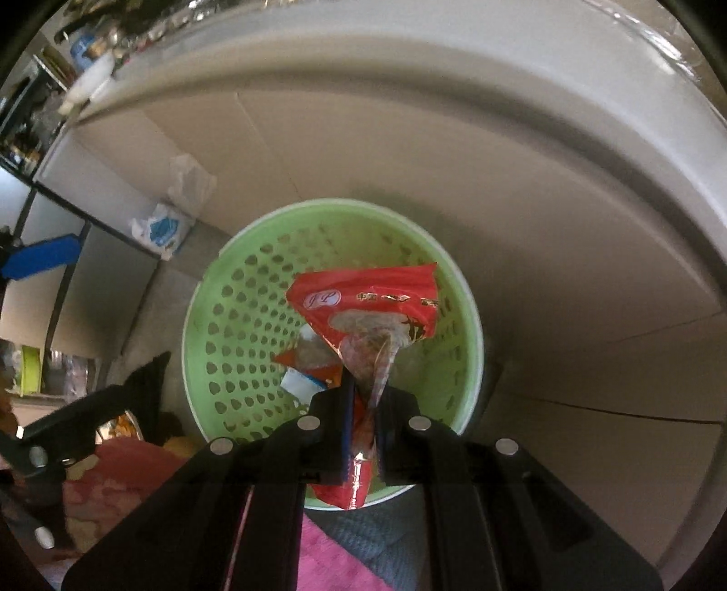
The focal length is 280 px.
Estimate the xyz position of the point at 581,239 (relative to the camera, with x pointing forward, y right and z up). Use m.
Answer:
(0.147, 0.150, 0.042)

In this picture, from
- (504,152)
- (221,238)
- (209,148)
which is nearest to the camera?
(504,152)

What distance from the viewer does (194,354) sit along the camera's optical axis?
0.778 feet

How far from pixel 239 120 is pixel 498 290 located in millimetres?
336

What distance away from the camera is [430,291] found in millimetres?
131

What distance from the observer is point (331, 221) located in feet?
0.822

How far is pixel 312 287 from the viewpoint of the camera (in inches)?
5.14

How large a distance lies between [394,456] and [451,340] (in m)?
0.173

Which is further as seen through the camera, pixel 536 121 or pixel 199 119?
pixel 199 119

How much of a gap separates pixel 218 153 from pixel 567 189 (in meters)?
0.401

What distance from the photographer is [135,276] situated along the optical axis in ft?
3.348

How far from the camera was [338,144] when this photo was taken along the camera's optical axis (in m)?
0.202

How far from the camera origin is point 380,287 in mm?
127

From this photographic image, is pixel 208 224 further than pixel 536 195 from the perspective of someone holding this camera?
Yes

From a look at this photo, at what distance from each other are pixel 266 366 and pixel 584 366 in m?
0.452

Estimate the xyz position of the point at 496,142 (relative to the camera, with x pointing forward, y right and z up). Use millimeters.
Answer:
(125, 74, 88)

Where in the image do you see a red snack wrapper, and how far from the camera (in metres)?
(373, 300), 0.124 metres

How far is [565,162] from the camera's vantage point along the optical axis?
0.108 m
